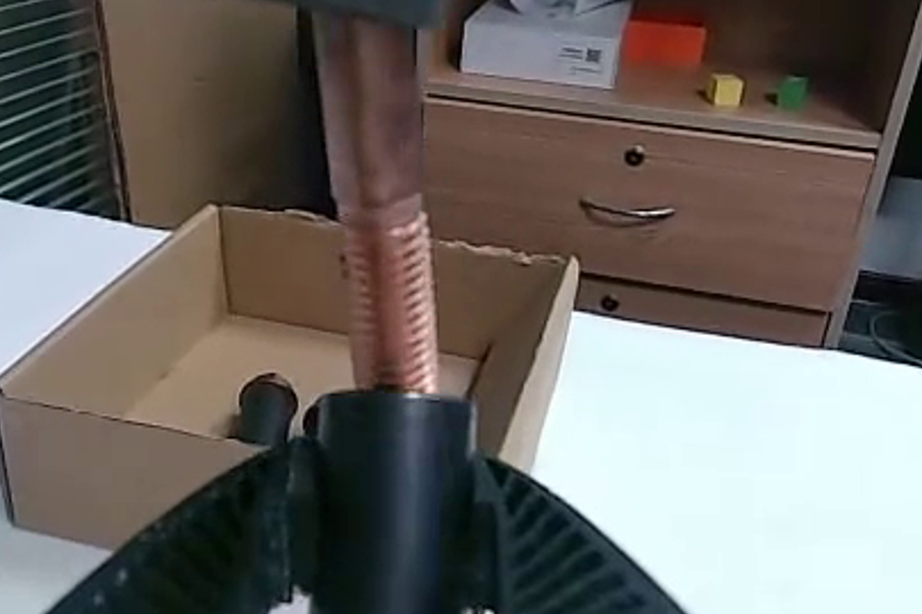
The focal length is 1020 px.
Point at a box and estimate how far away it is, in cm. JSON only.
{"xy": [506, 42], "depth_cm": 127.4}
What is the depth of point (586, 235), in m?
1.267
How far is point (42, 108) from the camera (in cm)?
121.5
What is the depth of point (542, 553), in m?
0.111
